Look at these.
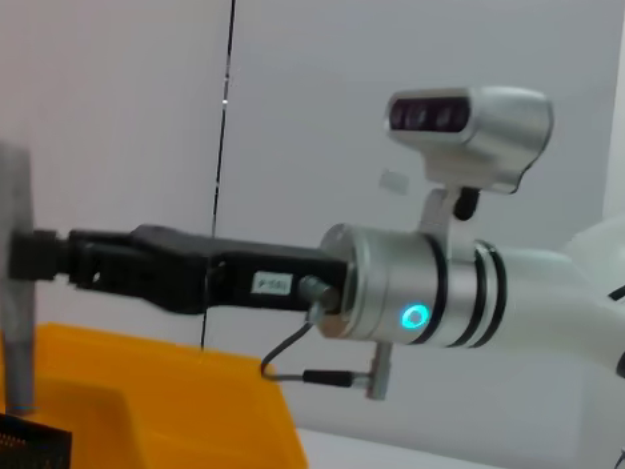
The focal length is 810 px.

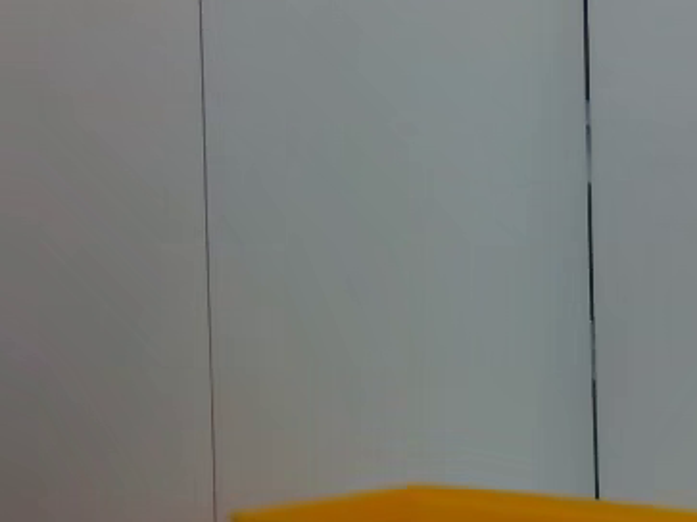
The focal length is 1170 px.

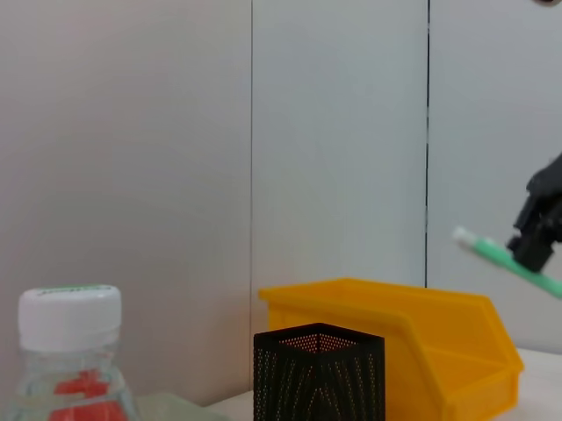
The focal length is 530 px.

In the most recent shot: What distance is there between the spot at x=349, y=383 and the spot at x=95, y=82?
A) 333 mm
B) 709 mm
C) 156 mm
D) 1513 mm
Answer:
A) 333 mm
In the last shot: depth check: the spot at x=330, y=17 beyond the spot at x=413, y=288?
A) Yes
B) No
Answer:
A) Yes
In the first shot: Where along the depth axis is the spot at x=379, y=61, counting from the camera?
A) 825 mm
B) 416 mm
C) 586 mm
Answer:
A) 825 mm
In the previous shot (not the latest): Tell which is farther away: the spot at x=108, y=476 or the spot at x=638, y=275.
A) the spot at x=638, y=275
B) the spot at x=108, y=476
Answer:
A) the spot at x=638, y=275
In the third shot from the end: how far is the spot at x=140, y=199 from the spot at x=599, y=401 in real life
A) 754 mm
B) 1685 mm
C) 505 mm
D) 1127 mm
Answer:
B) 1685 mm
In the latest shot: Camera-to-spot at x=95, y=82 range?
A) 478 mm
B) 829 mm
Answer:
A) 478 mm
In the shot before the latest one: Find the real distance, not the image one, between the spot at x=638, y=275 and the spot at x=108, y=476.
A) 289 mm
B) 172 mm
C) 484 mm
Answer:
C) 484 mm
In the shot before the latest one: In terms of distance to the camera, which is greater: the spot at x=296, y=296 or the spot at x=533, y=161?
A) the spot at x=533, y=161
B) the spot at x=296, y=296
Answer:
A) the spot at x=533, y=161
